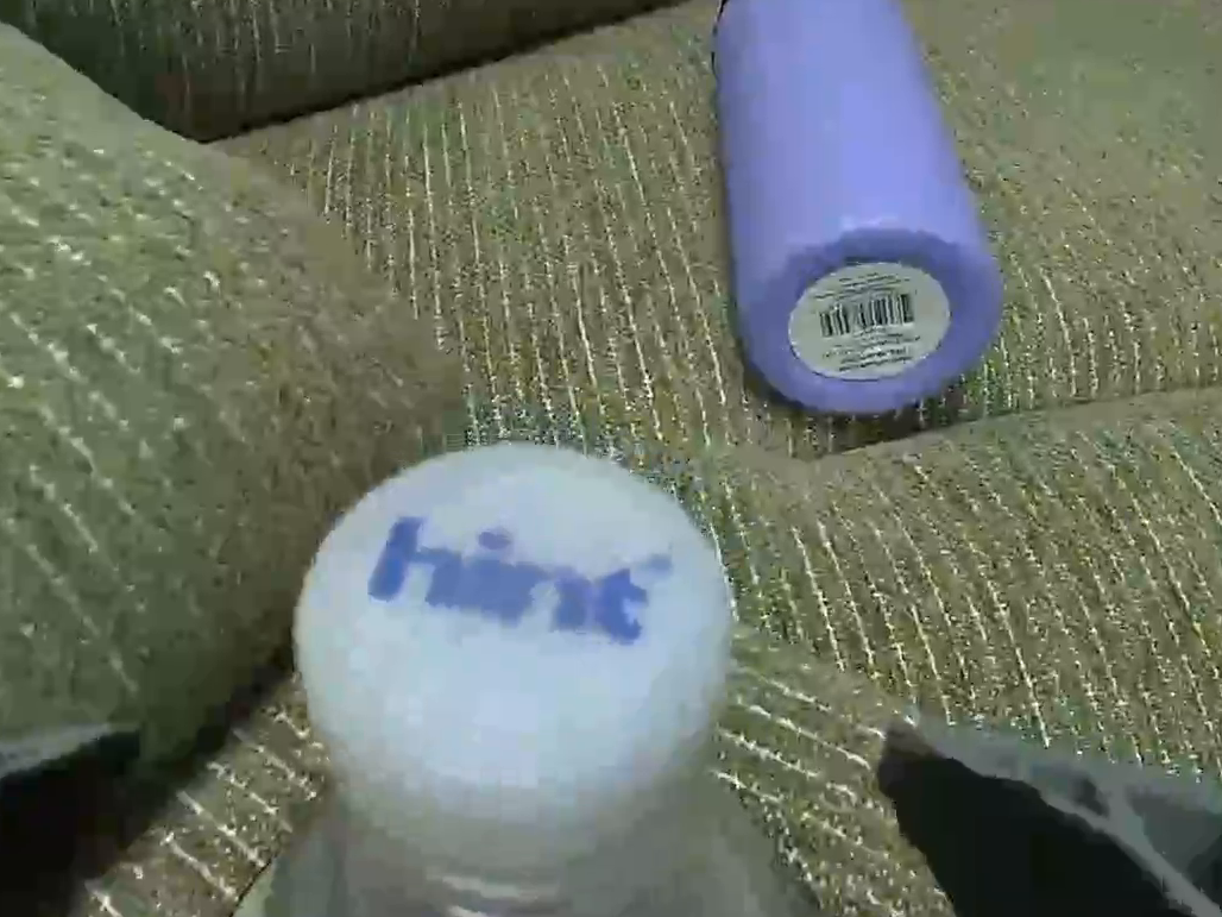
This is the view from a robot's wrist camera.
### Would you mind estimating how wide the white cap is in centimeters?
3.4

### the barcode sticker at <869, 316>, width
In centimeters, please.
4.5

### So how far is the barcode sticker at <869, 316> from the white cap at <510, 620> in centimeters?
25.9

